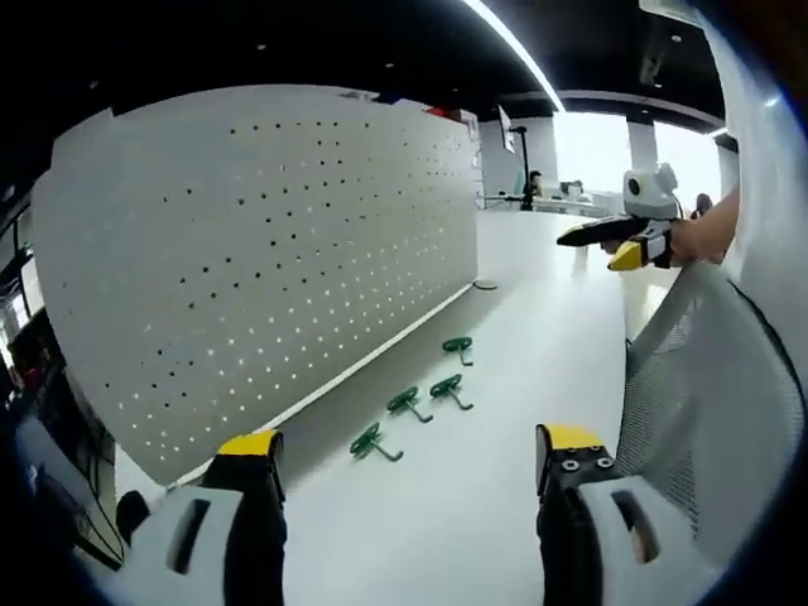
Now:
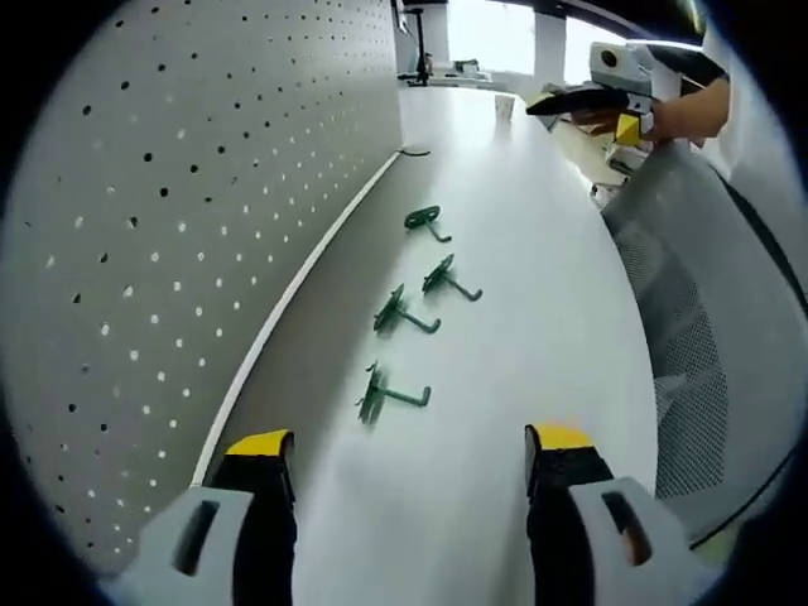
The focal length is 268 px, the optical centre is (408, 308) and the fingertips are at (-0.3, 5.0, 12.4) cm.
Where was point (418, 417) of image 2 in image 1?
[388, 467]
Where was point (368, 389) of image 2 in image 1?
[363, 436]
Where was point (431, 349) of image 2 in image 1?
[418, 432]
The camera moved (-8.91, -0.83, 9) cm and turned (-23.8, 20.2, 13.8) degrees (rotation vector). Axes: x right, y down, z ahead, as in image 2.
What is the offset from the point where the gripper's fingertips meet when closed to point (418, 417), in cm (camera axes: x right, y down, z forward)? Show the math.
In image 1: (388, 467)
Lens distortion: large, but it has little effect on this depth
Corrected for the turn = (388, 467) rotated by (23.8, -20.2, -13.8) degrees = (321, 357)
Parallax in x = 321 − 418 = -97 px
Pixels from centre = 321 − 408 = -87 px
Depth = (focal length × move right − pixels from centre × move ahead) / parallax = (268 × (-8.91) − (-87) × 9) / (-97) = (-2387.88 − (-783)) / (-97) = -1604.88 / (-97) = 16.5 cm
Right of the camera ≈ 0.7 cm
Down from the camera ≈ 7.1 cm
From the fingertips = (right, down, depth) − fingertips = (0.7, 7.1, 16.5) − (-0.3, 5.0, 12.4) = (1.0, 2.1, 4.1) cm
Between the fingers? no
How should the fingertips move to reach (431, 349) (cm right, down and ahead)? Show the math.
In image 1: (418, 432)
Lens distortion: small
Corrected for the turn = (418, 432) rotated by (23.8, -20.2, -13.8) degrees = (339, 321)
Parallax in x = 339 − 431 = -92 px
Pixels from centre = 339 − 408 = -69 px
Depth = (focal length × move right − pixels from centre × move ahead) / parallax = (268 × (-8.91) − (-69) × 9) / (-92) = (-2387.88 − (-621)) / (-92) = -1766.88 / (-92) = 19.2 cm
Right of the camera = (x − centre x) × depth / focal length = (431 − 408) × 19.2 / 268 = 1.6 cm
Down from the camera = (y − centre y) × depth / focal length = (349 − 308) × 19.2 / 268 = 2.9 cm
From the fingertips = (right, down, depth) − fingertips = (1.6, 2.9, 19.2) − (-0.3, 5.0, 12.4) = (1.9, -2.1, 6.8) cm
Between the fingers? no
